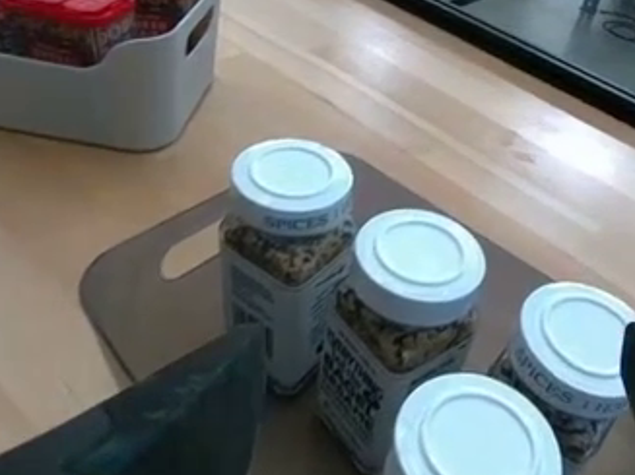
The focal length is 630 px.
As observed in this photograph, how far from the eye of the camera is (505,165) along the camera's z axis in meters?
0.450

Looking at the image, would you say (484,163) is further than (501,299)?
Yes

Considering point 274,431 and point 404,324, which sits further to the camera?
point 404,324

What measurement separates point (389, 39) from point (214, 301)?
0.352 metres

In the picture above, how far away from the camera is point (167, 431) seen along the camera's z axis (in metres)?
0.069

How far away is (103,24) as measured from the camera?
37.7 cm

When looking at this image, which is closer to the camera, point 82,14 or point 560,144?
point 82,14

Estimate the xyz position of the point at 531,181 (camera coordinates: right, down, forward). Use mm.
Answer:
(153, -40, 439)

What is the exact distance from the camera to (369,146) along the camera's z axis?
450 millimetres

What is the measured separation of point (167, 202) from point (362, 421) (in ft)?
0.653

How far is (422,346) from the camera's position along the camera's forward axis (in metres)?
0.211

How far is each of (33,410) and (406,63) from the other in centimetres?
40.2

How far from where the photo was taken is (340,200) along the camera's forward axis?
0.742 feet

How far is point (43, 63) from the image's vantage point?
381mm

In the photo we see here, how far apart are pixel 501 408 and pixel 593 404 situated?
31mm

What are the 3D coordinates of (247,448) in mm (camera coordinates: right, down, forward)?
(-8, 26, 79)

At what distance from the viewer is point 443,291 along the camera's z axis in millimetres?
198

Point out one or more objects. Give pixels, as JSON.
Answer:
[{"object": "smoky clear tray", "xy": [148, 291]}]
